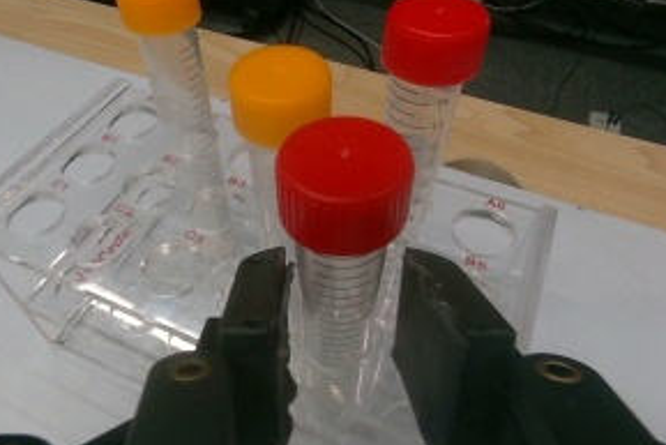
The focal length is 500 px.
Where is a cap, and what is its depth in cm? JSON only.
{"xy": [344, 167], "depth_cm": 7.3}
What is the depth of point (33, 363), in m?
0.195
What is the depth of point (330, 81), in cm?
9.9
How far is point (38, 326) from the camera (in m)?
0.201
